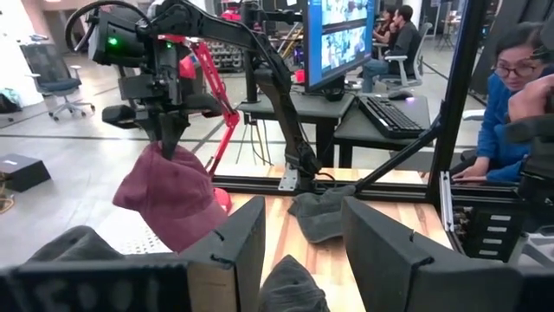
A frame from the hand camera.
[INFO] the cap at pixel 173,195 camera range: 17.4 inches
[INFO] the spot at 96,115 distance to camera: 175.9 inches
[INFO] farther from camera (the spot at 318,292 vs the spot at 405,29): the spot at 405,29
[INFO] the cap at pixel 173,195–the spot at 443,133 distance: 24.7 inches
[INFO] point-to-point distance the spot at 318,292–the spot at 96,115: 198.8 inches
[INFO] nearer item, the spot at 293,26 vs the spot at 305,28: the spot at 305,28
